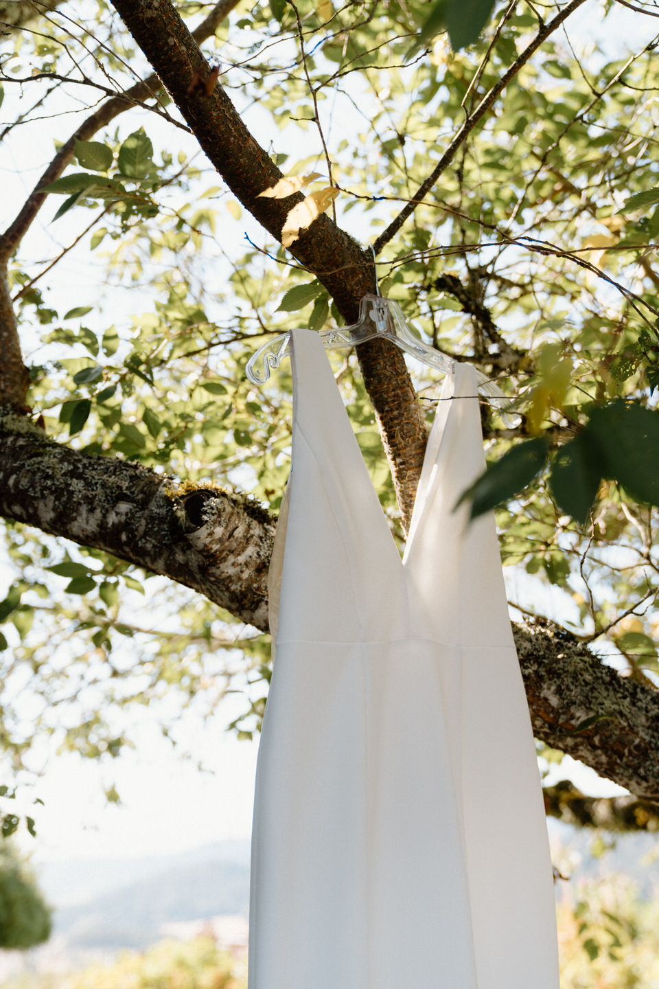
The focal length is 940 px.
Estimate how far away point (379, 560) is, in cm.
140.5
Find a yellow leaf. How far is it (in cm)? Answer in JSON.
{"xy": [287, 186], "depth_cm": 123.4}
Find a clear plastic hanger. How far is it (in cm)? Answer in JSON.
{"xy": [371, 328], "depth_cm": 152.1}
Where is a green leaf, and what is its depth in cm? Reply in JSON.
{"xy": [506, 476], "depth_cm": 75.4}
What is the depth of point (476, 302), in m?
2.06
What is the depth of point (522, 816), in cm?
135.6
